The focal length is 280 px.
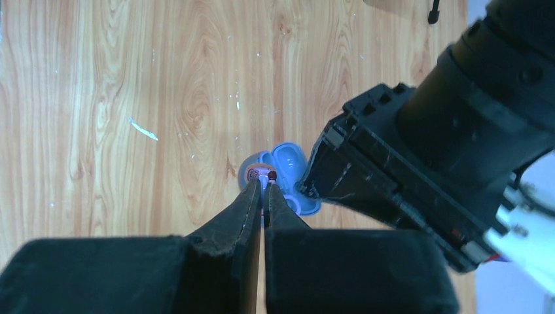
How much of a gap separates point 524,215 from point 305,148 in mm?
257

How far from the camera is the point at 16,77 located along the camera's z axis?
0.773ft

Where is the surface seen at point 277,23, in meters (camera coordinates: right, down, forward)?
(0.004, -0.169, 0.359)

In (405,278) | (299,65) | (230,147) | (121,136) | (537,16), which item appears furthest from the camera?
(299,65)

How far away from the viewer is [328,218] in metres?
0.38

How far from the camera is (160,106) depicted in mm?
289

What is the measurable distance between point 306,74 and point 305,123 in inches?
2.62

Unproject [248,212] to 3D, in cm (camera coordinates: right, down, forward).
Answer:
(-0.9, 2.0, 9.9)

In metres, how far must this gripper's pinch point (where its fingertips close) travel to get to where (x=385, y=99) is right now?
0.09

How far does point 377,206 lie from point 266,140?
0.20 meters

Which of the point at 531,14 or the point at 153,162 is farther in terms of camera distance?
the point at 153,162

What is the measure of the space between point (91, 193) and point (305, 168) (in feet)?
0.65

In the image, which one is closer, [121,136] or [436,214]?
[436,214]

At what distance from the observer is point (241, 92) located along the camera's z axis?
331mm

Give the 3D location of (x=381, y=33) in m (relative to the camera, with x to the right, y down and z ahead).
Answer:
(0.171, -0.195, 0.448)

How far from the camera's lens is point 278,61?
1.170ft

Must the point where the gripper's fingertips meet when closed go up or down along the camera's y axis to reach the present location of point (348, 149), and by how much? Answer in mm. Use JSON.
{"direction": "up", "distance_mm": 21}

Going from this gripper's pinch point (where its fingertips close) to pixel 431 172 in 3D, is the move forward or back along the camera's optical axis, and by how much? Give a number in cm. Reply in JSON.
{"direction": "back", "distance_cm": 2.3}

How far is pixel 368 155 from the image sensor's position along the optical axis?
0.465ft

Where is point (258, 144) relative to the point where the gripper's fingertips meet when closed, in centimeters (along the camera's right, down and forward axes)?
(-1.3, -3.1, 19.0)

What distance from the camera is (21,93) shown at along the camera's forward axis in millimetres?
237

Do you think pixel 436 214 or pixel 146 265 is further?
pixel 436 214

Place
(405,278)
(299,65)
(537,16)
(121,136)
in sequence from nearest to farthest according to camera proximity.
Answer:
(405,278)
(537,16)
(121,136)
(299,65)

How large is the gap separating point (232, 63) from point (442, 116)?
0.848ft

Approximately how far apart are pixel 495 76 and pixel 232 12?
11.77 inches

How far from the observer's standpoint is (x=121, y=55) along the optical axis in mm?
274

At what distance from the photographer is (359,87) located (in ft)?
1.38
